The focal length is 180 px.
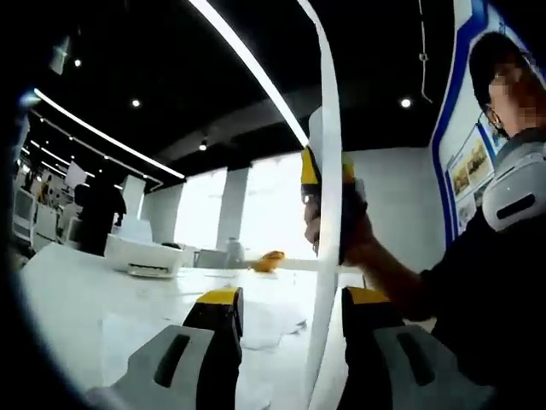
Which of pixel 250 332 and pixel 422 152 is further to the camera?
pixel 422 152

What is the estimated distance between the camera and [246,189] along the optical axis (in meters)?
3.43

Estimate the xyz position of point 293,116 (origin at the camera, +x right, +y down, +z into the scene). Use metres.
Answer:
(0.074, -1.103, 2.055)

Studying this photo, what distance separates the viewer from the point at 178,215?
4.24 m

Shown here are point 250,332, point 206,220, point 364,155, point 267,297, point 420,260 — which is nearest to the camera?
point 250,332

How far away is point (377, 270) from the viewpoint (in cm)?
27.4

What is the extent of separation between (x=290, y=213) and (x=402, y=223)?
1.74m

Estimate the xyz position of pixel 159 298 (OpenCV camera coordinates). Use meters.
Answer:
(-0.392, 0.287, 0.394)

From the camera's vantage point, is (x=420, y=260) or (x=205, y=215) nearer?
(x=420, y=260)

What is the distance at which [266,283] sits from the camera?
1045 millimetres

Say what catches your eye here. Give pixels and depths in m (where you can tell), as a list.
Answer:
- white printer (145, 256): 0.629 m
- white table (78, 299)

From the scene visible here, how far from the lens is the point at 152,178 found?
14.730 ft

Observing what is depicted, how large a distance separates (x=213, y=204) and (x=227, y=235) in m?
0.88

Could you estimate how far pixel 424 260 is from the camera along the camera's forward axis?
184.1cm

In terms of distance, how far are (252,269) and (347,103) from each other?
8.058 ft

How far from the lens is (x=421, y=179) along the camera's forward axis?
2172mm

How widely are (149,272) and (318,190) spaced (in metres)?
0.85

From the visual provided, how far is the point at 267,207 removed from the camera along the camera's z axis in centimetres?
314.4
